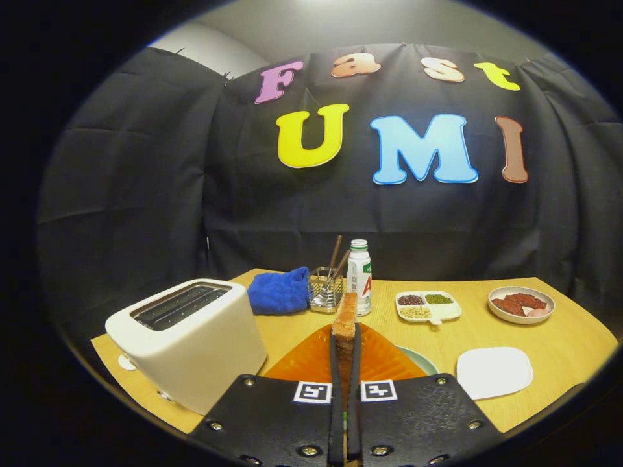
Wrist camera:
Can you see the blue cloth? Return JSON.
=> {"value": true}
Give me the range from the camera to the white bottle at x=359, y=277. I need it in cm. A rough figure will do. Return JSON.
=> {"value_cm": 48}
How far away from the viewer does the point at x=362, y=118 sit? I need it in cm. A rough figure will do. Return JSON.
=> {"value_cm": 70}
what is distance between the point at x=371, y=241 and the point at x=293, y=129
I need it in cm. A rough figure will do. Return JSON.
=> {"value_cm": 64}
